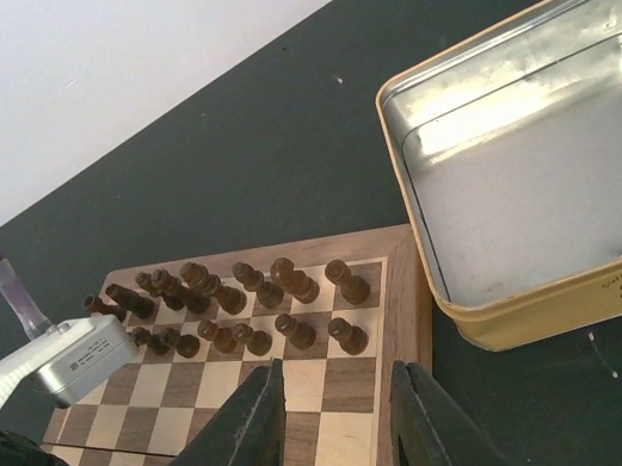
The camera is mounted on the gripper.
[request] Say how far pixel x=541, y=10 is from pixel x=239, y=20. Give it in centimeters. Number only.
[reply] 36.7
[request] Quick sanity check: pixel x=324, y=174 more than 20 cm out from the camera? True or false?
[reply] true
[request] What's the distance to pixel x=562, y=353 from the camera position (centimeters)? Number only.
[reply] 23.4
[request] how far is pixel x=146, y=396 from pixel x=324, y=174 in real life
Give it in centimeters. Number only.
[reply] 21.3
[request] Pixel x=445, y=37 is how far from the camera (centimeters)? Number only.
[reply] 40.2
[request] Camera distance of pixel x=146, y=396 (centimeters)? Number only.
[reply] 32.4
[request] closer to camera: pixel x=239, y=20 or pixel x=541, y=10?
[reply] pixel x=541, y=10
